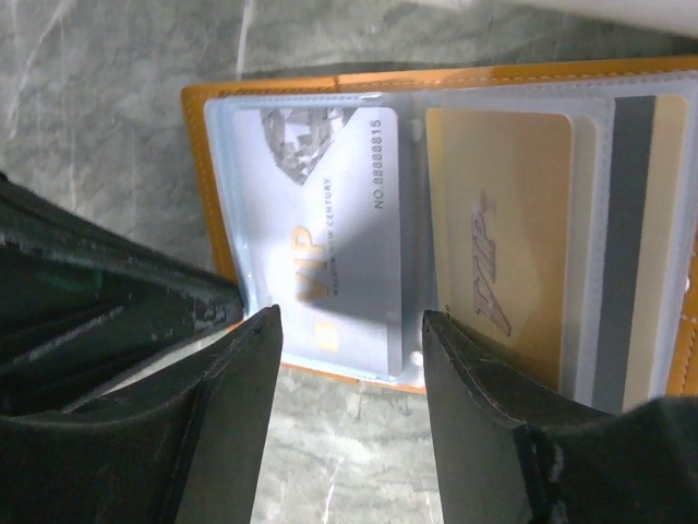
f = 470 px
Question: Distance of the spot at (462, 176) from the lens?
Answer: 0.120 meters.

Question: Which is the closer of the two, the spot at (478, 366) or the spot at (426, 359)?
Answer: The spot at (478, 366).

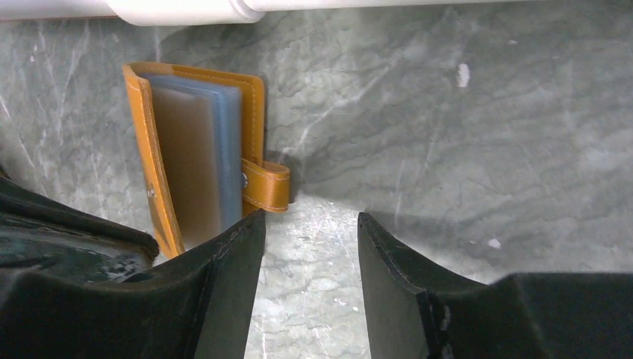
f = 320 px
Question: Distance of the spot at (334, 32) from the lens?
Answer: 0.131 meters.

Question: Which is the closer of the two, the spot at (504, 185) or the spot at (565, 50)?
Answer: The spot at (565, 50).

